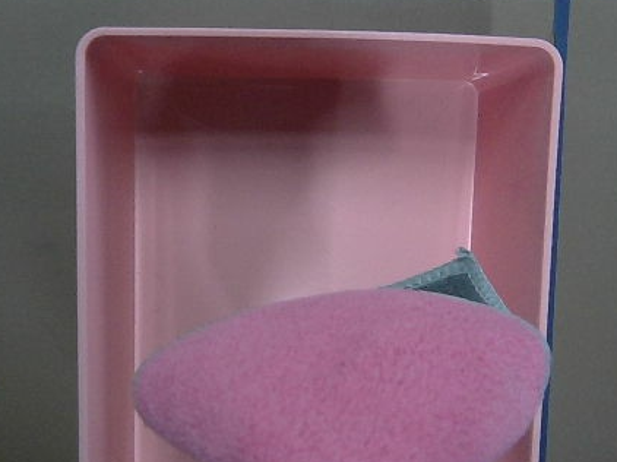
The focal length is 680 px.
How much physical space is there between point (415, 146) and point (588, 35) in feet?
0.442

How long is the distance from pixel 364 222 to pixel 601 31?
0.655 ft

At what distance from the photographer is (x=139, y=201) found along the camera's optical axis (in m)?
0.435

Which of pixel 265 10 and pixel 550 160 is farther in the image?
pixel 265 10

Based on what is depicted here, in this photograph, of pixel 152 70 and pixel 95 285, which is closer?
pixel 95 285

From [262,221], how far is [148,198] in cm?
7.6

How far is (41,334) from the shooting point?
443 mm

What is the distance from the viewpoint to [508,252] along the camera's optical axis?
399mm

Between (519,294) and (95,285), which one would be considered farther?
(519,294)

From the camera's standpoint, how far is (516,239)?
388 mm

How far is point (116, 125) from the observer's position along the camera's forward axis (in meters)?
0.387

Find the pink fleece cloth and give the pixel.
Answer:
[345,404]

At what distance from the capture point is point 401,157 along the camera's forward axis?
445 millimetres

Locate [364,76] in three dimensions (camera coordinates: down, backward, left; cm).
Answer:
(-9.8, -42.6, -3.6)

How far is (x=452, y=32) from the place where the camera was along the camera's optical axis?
17.30 inches

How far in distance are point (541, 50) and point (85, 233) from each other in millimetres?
247

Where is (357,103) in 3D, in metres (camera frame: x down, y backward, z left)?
(-0.083, -0.439, -0.032)

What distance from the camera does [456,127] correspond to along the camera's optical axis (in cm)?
44.4
